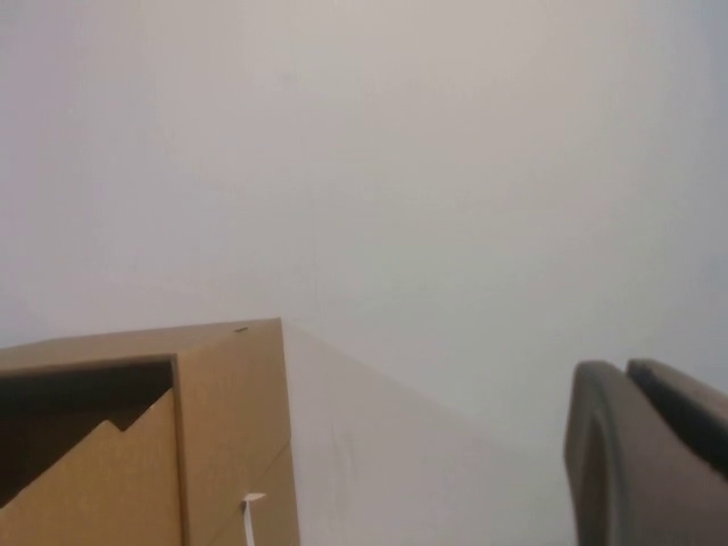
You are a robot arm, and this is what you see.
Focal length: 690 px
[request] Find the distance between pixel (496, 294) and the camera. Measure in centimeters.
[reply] 68 cm
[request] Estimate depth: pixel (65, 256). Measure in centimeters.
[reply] 69 cm
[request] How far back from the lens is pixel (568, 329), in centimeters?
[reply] 68 cm
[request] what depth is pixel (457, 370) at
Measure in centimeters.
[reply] 69 cm
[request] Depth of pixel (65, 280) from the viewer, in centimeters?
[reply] 70 cm
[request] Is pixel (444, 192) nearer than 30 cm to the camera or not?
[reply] no
